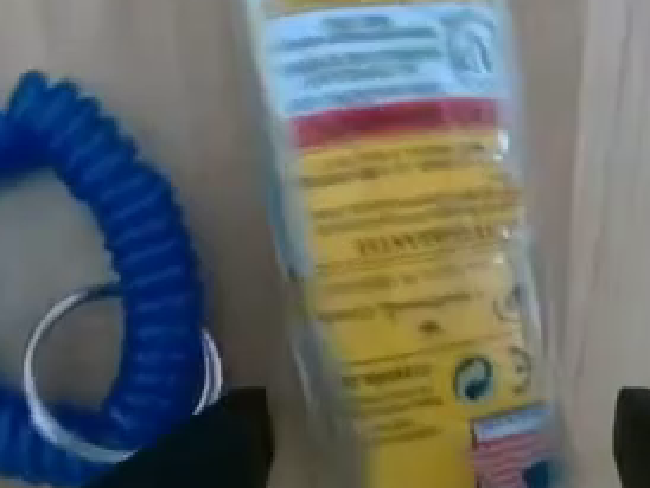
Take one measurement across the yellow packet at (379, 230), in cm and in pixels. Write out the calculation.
Physical size ≈ 3.2 cm
Edge pixels: (278, 245), (525, 210)
Size in the image = √((525 - 278)² + (245 - 210)²) = 249 px
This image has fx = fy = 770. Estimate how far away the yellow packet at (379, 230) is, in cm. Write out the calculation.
Distance = focal length × physical size / size in the image = 770 × 3.2 / 249 = 9.9 cm
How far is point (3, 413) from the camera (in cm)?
9.7
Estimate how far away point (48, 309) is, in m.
0.104
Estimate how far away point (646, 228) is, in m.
0.123
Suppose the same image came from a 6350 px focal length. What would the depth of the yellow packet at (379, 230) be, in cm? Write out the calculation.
Distance = focal length × physical size / size in the image = 6350 × 3.2 / 249 = 81.6 cm
